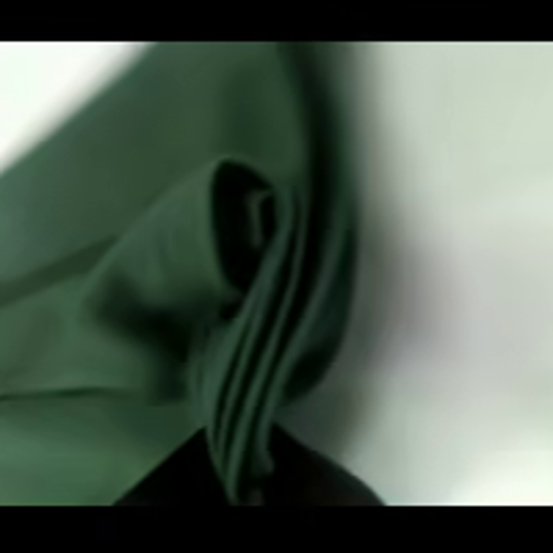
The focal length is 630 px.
The depth of the point at (454, 382) is 6.8 inches.
How much farther the point at (490, 490) is than the point at (529, 205) from the camera: 1.2 inches.
In camera coordinates, the point at (546, 341) has a depth of 6.0 inches.
In camera coordinates, the point at (548, 241) has a depth of 5.7 inches.
